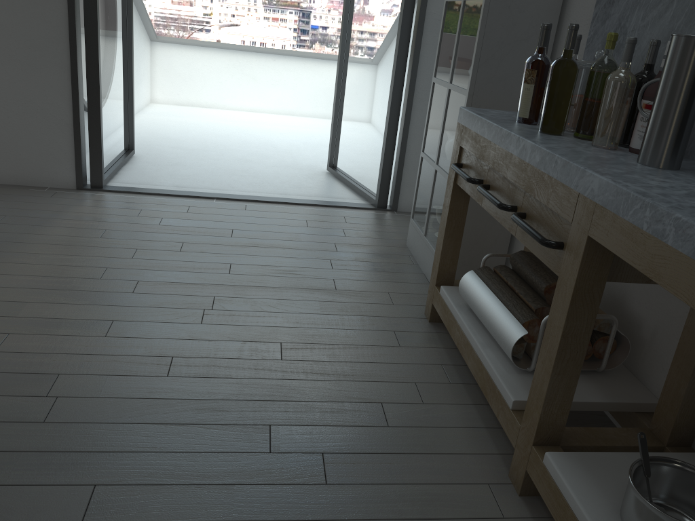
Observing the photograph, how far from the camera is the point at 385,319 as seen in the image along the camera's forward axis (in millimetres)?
2718

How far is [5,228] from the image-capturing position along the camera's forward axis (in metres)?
3.23

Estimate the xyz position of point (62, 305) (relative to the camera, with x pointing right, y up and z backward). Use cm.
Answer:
(-119, -26, -252)

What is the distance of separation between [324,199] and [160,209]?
119 centimetres

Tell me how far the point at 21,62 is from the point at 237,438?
3004 mm

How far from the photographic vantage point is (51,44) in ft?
12.1

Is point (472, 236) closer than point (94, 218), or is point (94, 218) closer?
point (472, 236)

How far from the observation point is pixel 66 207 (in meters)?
3.65

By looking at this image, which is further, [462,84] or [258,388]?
[462,84]

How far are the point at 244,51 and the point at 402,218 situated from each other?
435cm

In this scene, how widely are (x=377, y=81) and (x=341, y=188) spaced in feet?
58.2

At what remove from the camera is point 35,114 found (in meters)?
3.81

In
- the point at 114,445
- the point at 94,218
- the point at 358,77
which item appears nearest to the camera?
the point at 114,445

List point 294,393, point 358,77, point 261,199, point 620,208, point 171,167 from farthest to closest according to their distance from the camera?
point 358,77 > point 171,167 > point 261,199 > point 294,393 > point 620,208

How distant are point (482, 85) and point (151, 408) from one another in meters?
1.95

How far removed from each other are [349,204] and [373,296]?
4.88 ft

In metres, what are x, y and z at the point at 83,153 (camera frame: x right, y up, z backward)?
(-1.74, 0.59, -3.97)

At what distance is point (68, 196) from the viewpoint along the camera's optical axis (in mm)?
3846

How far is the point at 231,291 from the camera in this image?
2.82m

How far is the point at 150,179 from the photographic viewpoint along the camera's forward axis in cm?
441

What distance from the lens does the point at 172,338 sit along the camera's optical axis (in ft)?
7.77

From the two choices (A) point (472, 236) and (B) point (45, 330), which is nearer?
(B) point (45, 330)

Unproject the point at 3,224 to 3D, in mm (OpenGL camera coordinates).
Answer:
(-1876, 96, -3277)
